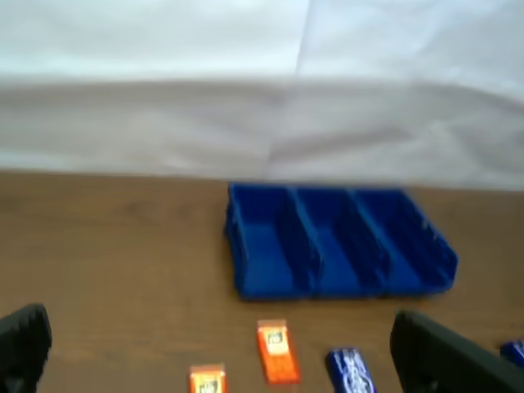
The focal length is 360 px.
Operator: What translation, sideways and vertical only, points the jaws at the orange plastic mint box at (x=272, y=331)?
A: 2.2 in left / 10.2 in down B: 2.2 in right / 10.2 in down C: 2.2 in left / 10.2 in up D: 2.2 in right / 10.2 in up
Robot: B
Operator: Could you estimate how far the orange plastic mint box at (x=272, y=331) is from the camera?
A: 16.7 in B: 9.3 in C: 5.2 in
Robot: A
